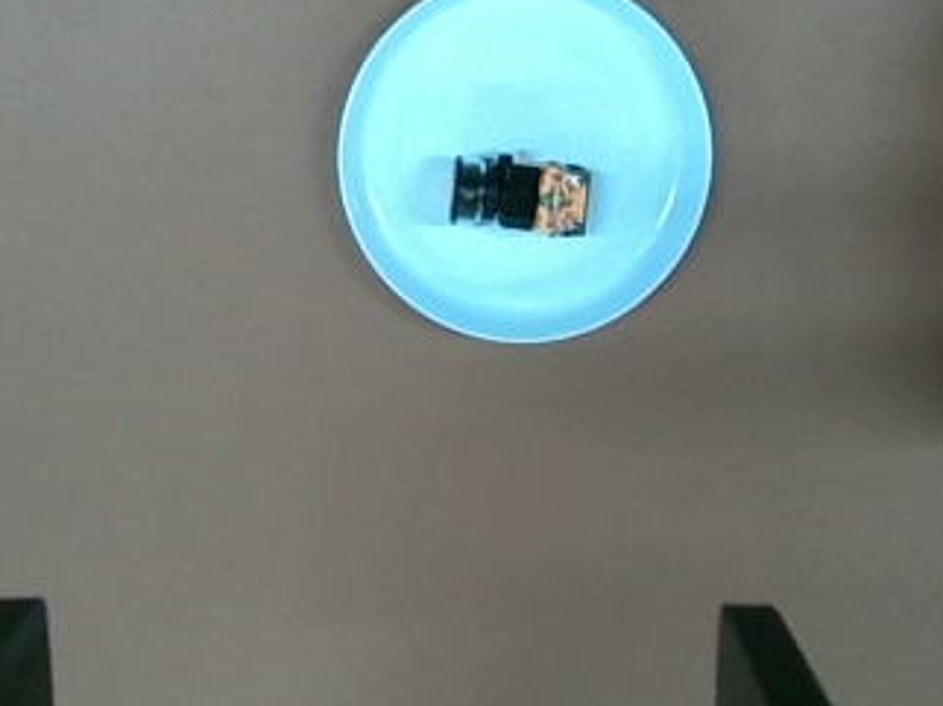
Q: I want to know the distance between the gripper fingertips and the blue plate seen at x=525, y=62. Reply in plain English.
A: Roughly 438 millimetres.
